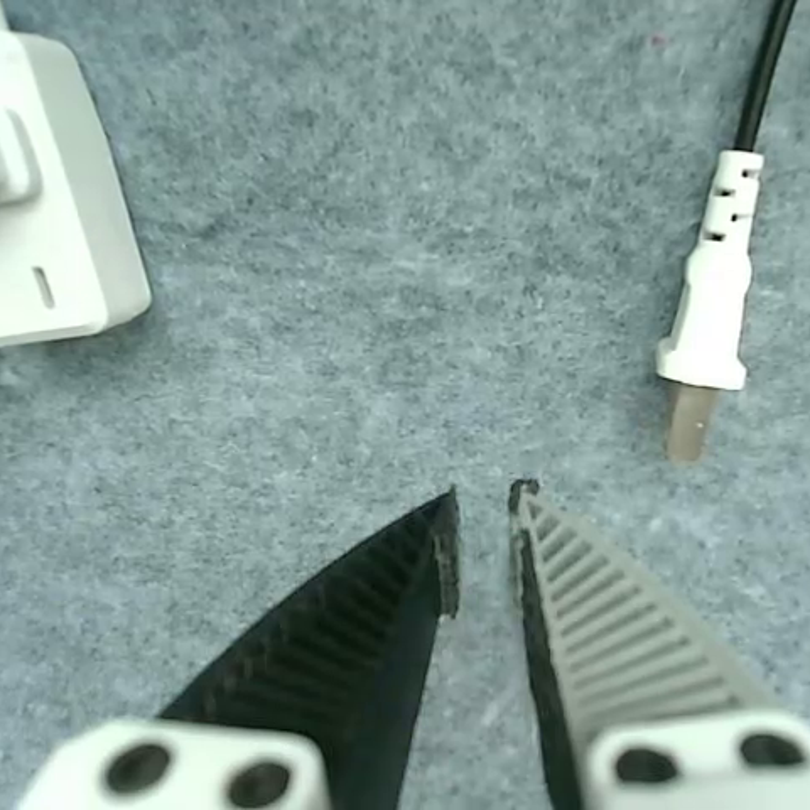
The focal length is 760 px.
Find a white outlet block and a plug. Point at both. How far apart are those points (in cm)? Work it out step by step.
White outlet block: pixel (41, 260), depth ≈ 12.6 cm
Plug: pixel (697, 358), depth ≈ 12.6 cm
Offset across the image ≈ 11.0 cm
Depth offset = 12.6 − 12.6 = 0.0 cm
Distance = √(offset across the image² + depth offset²) = √(11.0² + 0.0²) = 11.0 cm
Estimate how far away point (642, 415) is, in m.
0.152
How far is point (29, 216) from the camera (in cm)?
12.3
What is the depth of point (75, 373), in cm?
15.6
